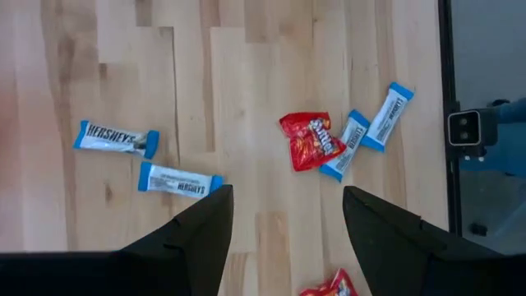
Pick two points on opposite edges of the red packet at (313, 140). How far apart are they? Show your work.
Real size: about 6.8 cm
Opposite edges: (305, 112), (321, 164)
Size in pixels = sqrt((321 - 305)^2 + (164 - 112)^2) = 54 px
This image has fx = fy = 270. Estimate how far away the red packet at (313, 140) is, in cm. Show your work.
Distance = focal length * real size / size in pixels = 270 * 6.8 / 54 = 34.0 cm
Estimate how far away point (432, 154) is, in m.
0.369
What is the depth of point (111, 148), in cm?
29.6
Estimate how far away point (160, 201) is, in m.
0.319
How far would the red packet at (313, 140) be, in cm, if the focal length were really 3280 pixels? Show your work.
Distance = focal length * real size / size in pixels = 3280 * 6.8 / 54 = 413.0 cm
